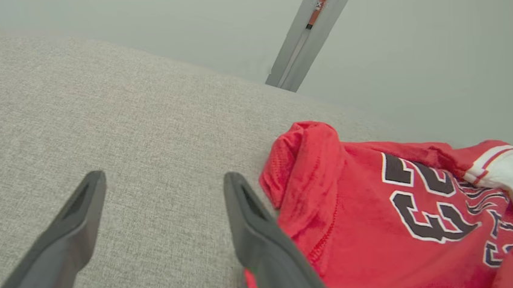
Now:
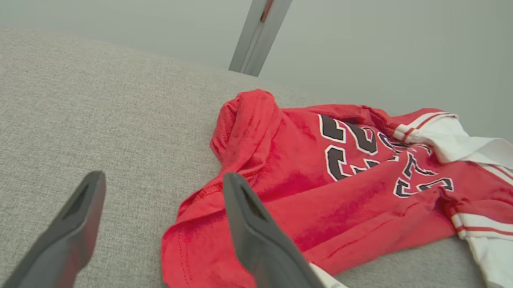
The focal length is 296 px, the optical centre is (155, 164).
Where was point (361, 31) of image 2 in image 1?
[417, 45]
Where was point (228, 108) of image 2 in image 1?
[283, 142]
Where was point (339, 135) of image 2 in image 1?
[405, 178]
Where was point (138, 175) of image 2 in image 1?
[182, 216]
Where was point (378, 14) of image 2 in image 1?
[437, 28]
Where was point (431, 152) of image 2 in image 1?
[509, 200]
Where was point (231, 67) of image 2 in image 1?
[268, 80]
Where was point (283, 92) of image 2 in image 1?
[334, 116]
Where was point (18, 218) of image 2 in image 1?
hidden
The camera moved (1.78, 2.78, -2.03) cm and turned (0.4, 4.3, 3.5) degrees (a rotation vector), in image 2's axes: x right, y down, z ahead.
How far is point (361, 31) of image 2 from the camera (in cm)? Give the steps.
Same point in image 1: (417, 45)
Lens distortion: too large to triangulate
Depth by eye ≈ 66.6 cm
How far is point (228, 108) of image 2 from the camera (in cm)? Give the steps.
Same point in image 1: (283, 142)
Lens distortion: small
Corrected for the turn = (283, 142) rotated by (-0.4, -4.3, -3.5) degrees = (256, 138)
Parallax in y = 138 − 108 = 30 px
Pixels from centre = 138 − 164 = -26 px
Depth = (focal length × move down − pixels from centre × move ahead) ÷ parallax = (296 × 2.78 − (-26) × (-2.03)) ÷ 30 = (822.88 − 52.78) ÷ 30 = 770.1 ÷ 30 = 25.7 cm
